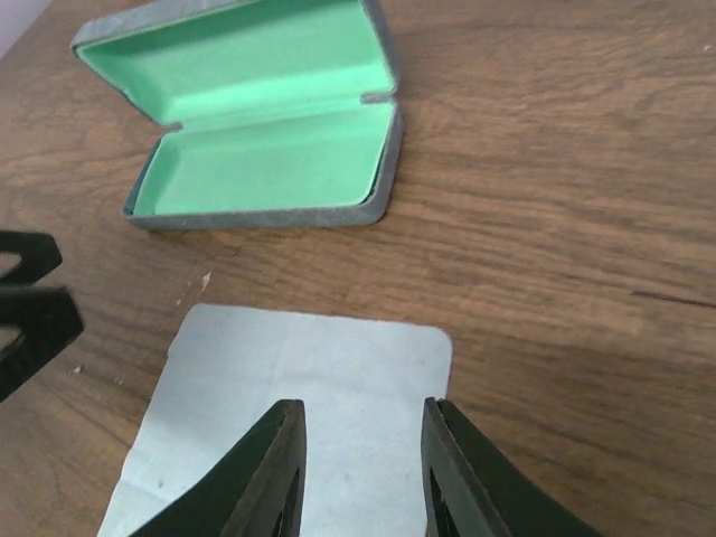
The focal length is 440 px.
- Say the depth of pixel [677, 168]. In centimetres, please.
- About 16 centimetres from the camera.
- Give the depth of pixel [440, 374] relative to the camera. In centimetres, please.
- Roughly 16 centimetres.
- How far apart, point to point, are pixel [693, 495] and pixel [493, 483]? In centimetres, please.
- It's about 10 centimetres.
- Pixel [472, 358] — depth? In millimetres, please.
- Pixel [472, 358] sits about 158 millimetres away.
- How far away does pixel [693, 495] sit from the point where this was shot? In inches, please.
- Its depth is about 5 inches.
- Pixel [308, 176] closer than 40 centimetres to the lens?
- yes
